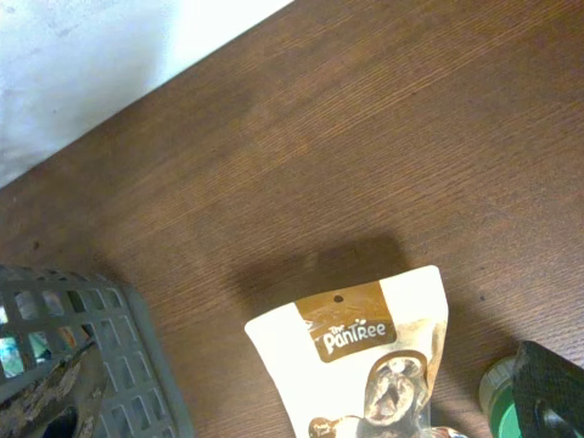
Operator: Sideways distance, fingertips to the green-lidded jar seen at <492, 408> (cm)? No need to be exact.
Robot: right by 12
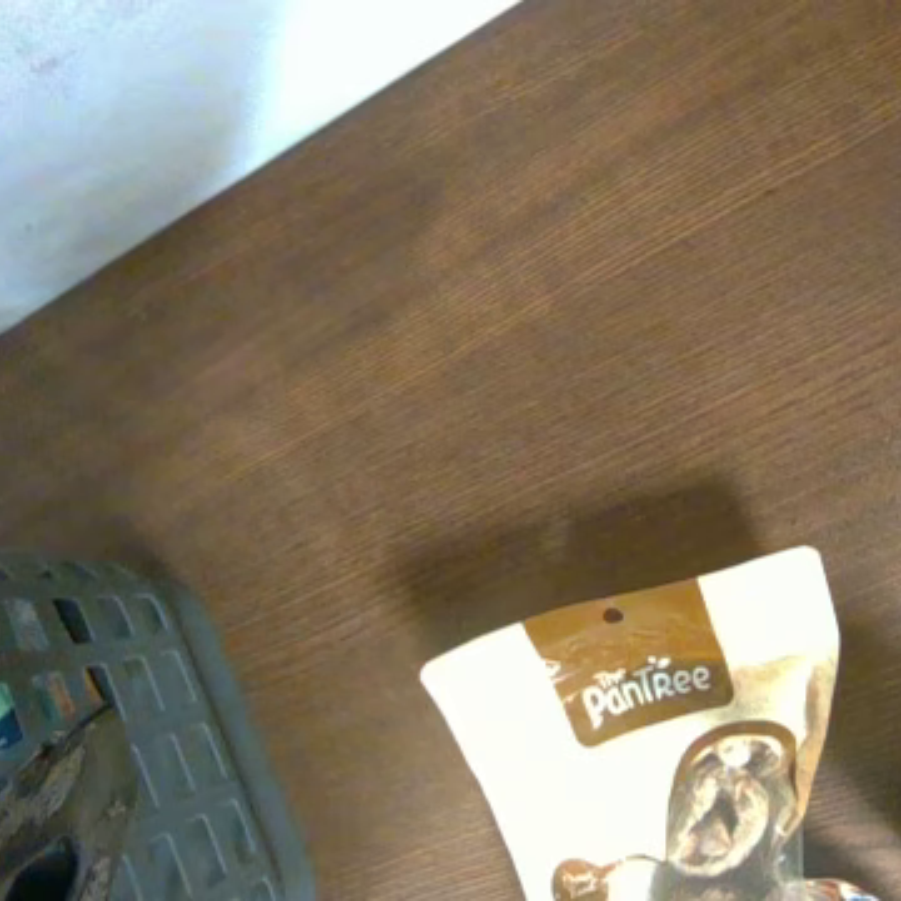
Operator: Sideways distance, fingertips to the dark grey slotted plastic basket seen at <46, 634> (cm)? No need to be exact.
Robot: left by 20
